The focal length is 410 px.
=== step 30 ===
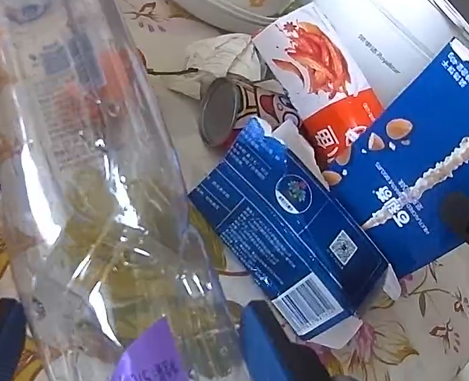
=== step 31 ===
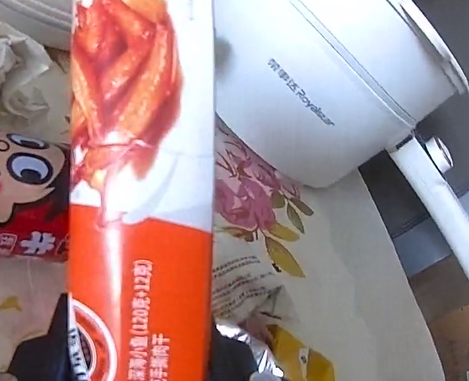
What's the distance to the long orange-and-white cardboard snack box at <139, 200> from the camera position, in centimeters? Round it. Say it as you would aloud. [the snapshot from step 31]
eight centimetres
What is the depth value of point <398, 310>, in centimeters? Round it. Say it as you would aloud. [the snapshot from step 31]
thirty-nine centimetres
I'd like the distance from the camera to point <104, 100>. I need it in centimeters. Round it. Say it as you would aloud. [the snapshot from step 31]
eight centimetres
